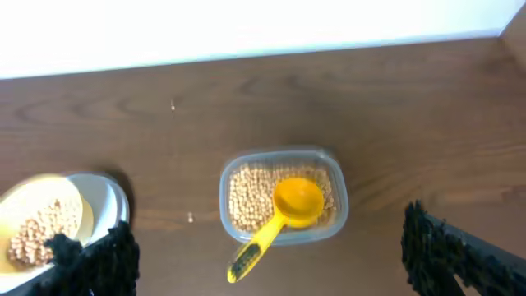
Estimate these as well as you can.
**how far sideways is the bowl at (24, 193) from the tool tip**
It's 31.2 cm left.

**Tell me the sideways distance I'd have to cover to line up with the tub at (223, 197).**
4.8 cm left.

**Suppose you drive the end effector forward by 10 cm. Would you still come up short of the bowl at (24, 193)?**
Yes

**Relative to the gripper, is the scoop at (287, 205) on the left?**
No

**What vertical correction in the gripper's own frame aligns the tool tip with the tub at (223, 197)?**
You'd move 13.1 cm down.

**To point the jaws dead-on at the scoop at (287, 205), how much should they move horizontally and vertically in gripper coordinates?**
You'd move 3.3 cm right and 13.9 cm down.

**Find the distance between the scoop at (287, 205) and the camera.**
Looks like 34.3 cm.

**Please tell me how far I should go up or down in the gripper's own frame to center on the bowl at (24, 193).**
It's 12.9 cm down in the gripper's frame.

